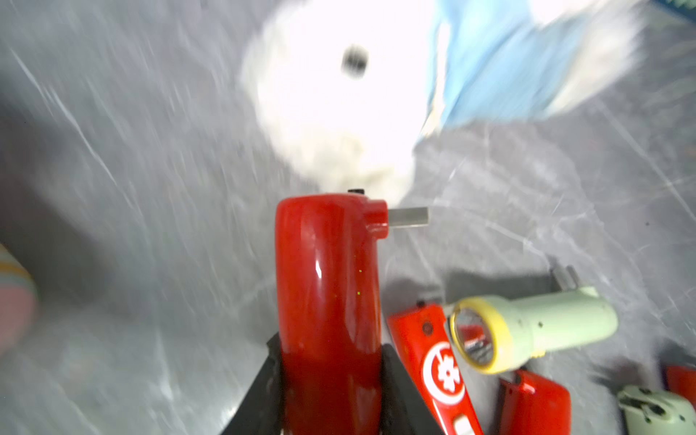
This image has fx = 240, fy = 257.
Prompt: Which is closer to the camera if you compare the white plush toy at (338,112) and the glossy red flashlight at (326,271)?
Response: glossy red flashlight

Prompt: Distance between the white plush toy at (338,112) and pixel (461,247) please
Use cm. Number only.
Response: 15.1

Prompt: How far is pixel (312,241) from me, looking through this camera? Use cm. Number only.
Response: 7.0

Prompt: Okay, pixel (461,247) versus pixel (162,349): which one's closer to the camera?
Response: pixel (162,349)

Prompt: If you measured straight from pixel (496,260) to the glossy red flashlight at (326,271) with a ruler, what would you get? Use cm. Number only.
Response: 20.3

Prompt: Camera-to-pixel (528,234) range? Use cm. Number only.
Response: 22.3

